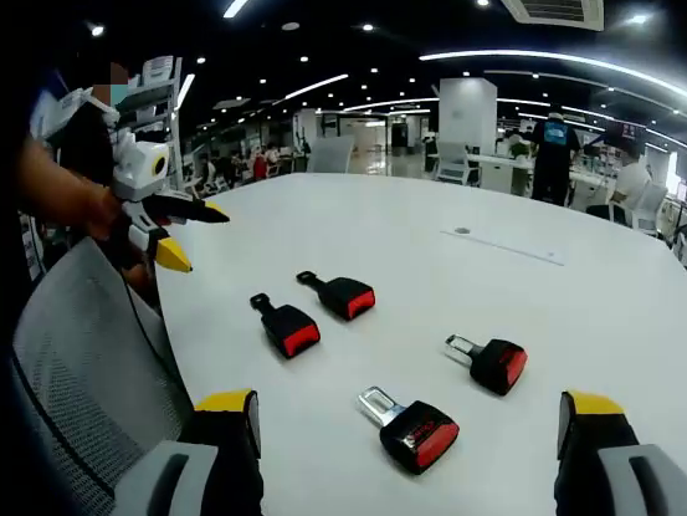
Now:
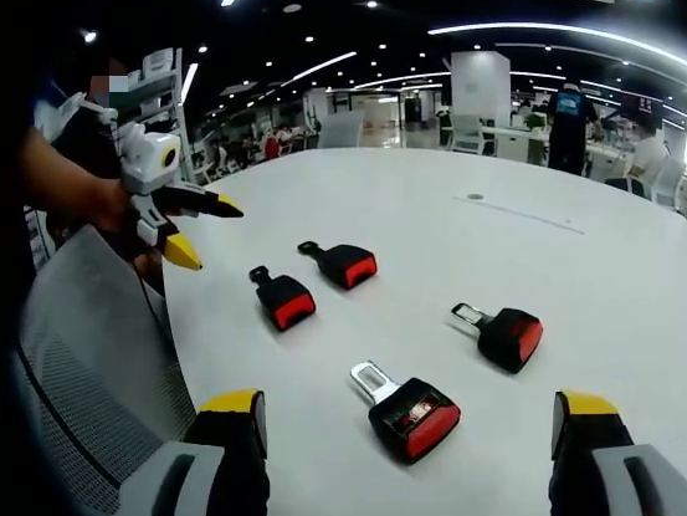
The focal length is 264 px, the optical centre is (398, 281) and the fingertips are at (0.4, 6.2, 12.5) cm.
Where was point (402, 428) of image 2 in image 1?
[411, 442]
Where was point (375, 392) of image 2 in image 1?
[383, 415]
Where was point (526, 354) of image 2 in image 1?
[512, 379]
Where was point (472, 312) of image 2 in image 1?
[464, 343]
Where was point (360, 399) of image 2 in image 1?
[369, 421]
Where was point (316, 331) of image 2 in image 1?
[321, 359]
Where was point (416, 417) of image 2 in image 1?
[423, 433]
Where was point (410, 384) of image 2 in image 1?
[414, 406]
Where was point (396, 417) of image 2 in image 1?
[406, 433]
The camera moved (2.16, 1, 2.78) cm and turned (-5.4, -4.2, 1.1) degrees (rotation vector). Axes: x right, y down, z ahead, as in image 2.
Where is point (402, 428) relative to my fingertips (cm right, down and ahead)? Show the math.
Same point in image 1: (411, 442)
Lens distortion: too large to triangulate
Estimated depth ≈ 14.6 cm
Right of the camera ≈ 0.2 cm
Down from the camera ≈ 9.2 cm
From the fingertips = (right, down, depth) − fingertips = (0.2, 9.2, 14.6) − (0.4, 6.2, 12.5) = (-0.2, 3.0, 2.1) cm
If I closed now, would that point be between the fingertips? no
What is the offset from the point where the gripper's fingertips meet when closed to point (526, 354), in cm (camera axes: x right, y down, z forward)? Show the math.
Same point in image 1: (512, 379)
Lens distortion: too large to triangulate
Estimated depth ≈ 19.8 cm
Right of the camera ≈ 10.8 cm
Down from the camera ≈ 6.2 cm
From the fingertips = (right, down, depth) − fingertips = (10.8, 6.2, 19.8) − (0.4, 6.2, 12.5) = (10.4, 0.0, 7.3) cm
If I closed now, would that point be between the fingertips? no
